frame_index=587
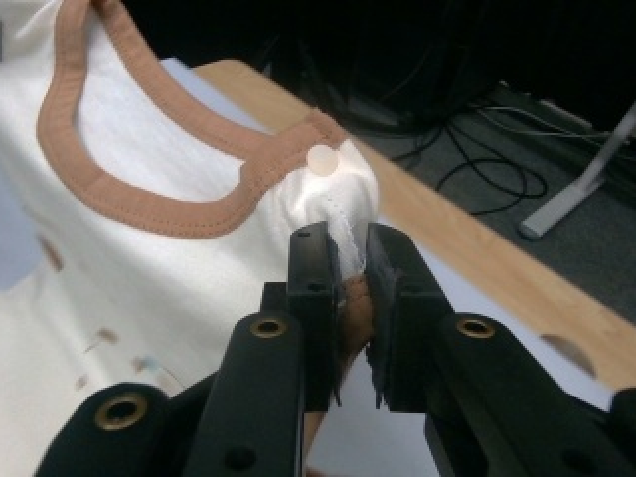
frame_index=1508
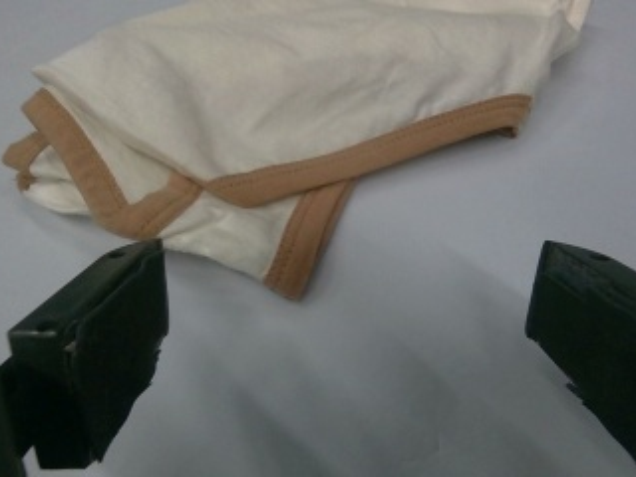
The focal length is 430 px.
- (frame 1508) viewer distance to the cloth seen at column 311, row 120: 16.1 centimetres
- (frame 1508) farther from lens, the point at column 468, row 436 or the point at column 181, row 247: the point at column 181, row 247
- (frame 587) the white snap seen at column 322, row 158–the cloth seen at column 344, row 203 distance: 1.3 centimetres
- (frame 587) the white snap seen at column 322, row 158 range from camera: 10.7 centimetres
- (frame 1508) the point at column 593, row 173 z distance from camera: 17.0 centimetres
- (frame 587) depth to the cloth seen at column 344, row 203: 10.4 centimetres
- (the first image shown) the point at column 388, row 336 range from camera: 7.8 centimetres
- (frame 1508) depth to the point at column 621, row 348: 7.2 centimetres
